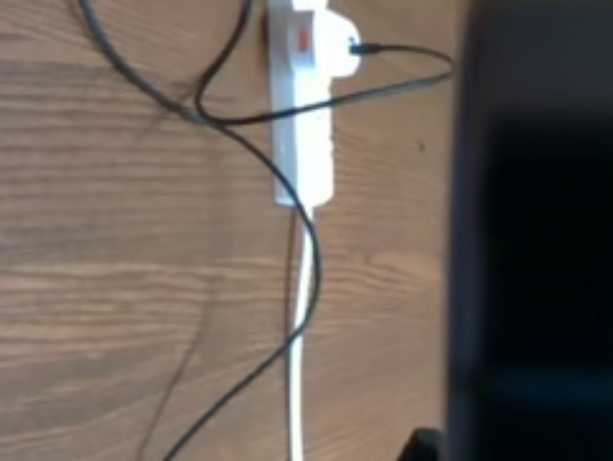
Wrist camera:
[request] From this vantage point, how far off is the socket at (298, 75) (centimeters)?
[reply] 66.9 centimeters.
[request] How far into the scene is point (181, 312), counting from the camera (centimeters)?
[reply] 58.8 centimeters.
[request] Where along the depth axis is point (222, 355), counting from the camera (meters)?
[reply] 0.629 meters.
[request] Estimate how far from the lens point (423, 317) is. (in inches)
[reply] 38.8 inches.
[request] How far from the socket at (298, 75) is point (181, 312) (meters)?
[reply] 0.209 meters.
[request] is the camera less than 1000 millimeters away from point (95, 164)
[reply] Yep.
